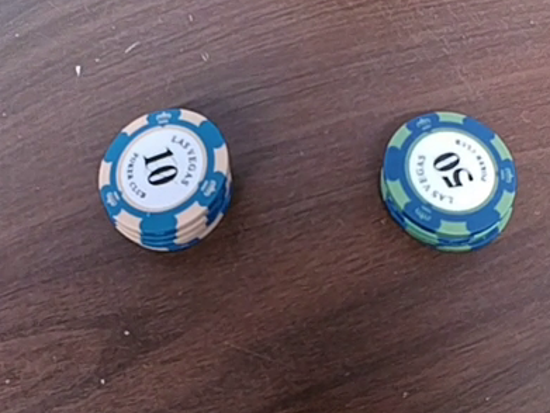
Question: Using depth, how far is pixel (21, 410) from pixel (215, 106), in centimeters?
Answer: 12 centimeters

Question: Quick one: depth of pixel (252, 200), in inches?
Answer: 6 inches

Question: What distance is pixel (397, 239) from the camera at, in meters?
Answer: 0.14 meters

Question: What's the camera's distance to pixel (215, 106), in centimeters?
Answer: 16 centimeters

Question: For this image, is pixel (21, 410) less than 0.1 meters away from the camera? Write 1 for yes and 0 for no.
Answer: 0

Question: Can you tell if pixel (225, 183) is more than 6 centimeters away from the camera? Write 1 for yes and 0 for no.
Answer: 1

